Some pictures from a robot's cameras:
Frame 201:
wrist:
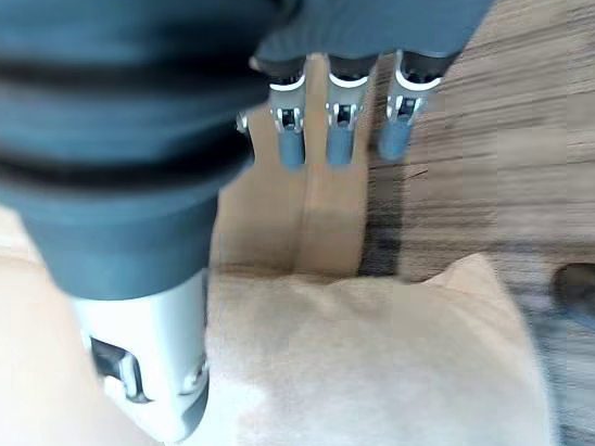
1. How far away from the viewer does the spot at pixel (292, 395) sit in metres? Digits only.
0.175
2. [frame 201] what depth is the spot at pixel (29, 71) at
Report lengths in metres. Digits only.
0.039
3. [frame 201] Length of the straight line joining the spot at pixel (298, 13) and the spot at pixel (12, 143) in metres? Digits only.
0.051
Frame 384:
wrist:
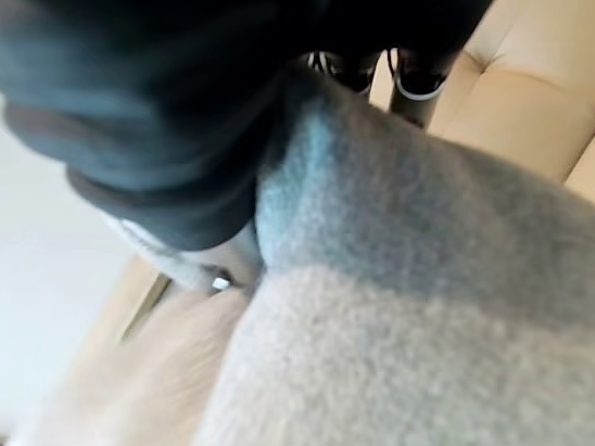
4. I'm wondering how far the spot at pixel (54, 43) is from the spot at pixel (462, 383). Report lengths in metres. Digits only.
0.091
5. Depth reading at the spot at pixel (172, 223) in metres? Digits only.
0.077
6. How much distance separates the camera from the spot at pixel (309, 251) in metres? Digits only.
0.083
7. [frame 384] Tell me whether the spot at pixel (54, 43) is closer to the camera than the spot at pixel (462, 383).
Yes
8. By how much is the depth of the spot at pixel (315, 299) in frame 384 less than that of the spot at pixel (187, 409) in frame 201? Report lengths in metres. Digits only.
0.029
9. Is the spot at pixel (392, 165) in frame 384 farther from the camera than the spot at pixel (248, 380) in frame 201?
No
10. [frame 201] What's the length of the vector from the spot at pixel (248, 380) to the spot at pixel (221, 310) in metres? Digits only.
0.042
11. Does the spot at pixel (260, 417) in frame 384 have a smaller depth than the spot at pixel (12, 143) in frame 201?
No
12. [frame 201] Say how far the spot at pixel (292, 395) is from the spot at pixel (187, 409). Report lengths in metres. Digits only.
0.078
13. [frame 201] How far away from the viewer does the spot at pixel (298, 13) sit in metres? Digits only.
0.063
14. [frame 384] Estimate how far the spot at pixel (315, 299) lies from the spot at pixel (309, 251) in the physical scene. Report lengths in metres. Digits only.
0.011
